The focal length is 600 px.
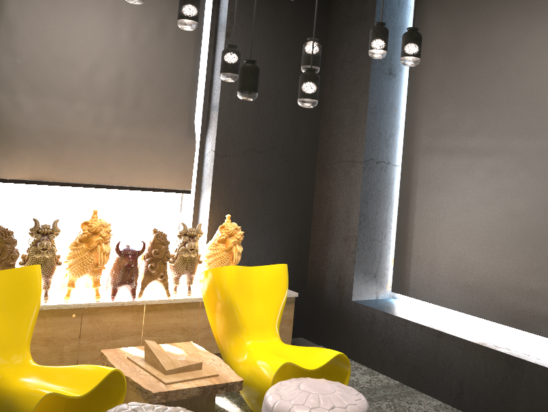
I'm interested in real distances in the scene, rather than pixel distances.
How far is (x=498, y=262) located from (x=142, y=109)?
3.12m

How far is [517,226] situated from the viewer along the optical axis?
14.5ft

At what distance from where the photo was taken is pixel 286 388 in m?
3.41

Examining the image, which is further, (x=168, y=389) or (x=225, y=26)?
(x=225, y=26)

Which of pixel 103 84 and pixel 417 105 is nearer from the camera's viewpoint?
pixel 103 84

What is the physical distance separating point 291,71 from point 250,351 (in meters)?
2.70

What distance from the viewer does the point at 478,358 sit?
417 centimetres

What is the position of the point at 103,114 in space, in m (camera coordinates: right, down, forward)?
(-1.38, -0.74, 4.88)

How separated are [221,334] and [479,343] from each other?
1.78m

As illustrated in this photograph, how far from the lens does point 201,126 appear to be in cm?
535

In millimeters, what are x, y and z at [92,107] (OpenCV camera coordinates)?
(-1458, -791, 4832)

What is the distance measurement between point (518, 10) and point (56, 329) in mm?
4089

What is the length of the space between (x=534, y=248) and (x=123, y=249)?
296 cm

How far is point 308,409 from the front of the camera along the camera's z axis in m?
3.17

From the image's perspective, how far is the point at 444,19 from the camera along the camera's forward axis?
505cm

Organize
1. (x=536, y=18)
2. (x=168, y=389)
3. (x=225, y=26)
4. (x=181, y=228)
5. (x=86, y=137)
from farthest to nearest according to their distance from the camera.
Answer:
(x=181, y=228) → (x=225, y=26) → (x=86, y=137) → (x=536, y=18) → (x=168, y=389)

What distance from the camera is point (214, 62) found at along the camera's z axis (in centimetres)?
530

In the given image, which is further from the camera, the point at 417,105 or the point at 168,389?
the point at 417,105

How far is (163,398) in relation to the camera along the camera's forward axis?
11.2 feet

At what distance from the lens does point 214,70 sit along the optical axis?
5.29 m

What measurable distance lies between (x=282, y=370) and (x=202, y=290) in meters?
0.80

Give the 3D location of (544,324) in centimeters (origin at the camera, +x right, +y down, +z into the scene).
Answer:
(189, 82, 422)

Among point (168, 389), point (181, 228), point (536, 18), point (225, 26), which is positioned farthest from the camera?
point (181, 228)
